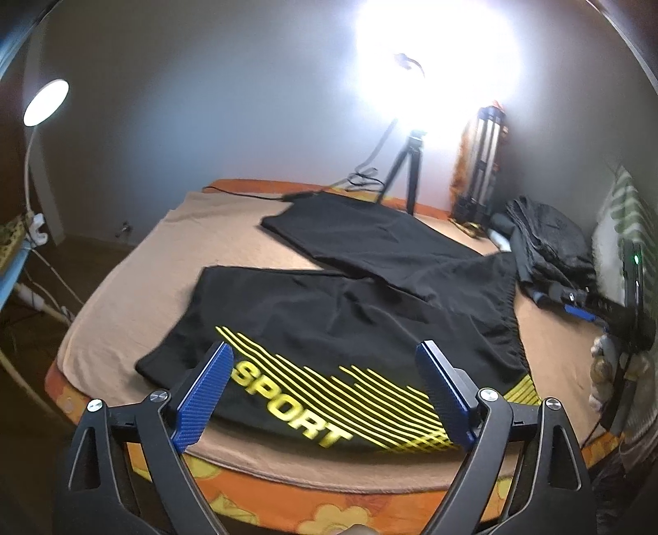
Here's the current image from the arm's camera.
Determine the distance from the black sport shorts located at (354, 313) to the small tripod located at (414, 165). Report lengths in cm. Approximately 32.1 centimeters.
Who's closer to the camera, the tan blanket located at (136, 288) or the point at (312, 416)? The closer one is the point at (312, 416).
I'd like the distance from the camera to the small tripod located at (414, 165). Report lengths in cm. 43.8 centimeters, roughly.
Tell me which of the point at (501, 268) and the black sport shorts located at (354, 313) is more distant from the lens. The point at (501, 268) is further away.
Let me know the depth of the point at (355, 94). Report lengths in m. 0.457 meters, roughly.
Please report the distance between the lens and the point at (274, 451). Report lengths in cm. About 18.0 centimeters from the camera.
